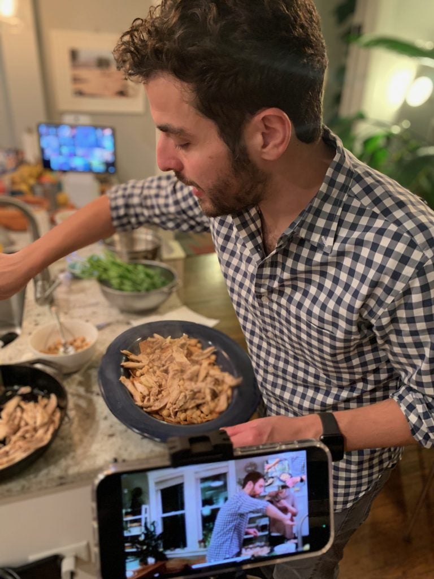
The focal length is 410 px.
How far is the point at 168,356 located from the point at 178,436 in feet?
0.32

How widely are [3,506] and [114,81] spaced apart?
2716 millimetres

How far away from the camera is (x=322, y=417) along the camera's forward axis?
525 mm

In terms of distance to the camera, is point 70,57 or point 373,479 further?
point 70,57

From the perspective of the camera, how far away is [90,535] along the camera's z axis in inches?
36.1

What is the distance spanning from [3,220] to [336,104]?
1.55m

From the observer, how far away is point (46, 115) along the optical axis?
320cm

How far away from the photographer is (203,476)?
416 mm

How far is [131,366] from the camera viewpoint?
489 mm

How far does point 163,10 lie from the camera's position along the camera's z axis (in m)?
0.47

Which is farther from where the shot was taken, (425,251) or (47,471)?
(47,471)

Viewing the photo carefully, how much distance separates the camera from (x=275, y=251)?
0.65 meters

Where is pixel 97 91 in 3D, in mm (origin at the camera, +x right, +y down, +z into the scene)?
(-893, -1480, 3098)

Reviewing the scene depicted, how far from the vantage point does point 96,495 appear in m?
0.39

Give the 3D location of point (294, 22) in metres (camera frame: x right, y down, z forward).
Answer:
(0.09, -0.32, 0.50)

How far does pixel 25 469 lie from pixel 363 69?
103 centimetres

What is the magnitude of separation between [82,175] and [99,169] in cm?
9

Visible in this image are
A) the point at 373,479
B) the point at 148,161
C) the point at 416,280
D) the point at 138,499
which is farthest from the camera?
the point at 148,161

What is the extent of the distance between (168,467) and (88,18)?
3326 mm

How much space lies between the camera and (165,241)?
1196 mm

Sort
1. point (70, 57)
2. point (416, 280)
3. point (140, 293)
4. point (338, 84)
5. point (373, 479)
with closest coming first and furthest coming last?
point (416, 280)
point (373, 479)
point (140, 293)
point (338, 84)
point (70, 57)

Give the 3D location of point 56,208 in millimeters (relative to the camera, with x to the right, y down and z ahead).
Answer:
(-857, -432, 2209)

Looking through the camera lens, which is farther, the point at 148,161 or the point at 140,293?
the point at 148,161
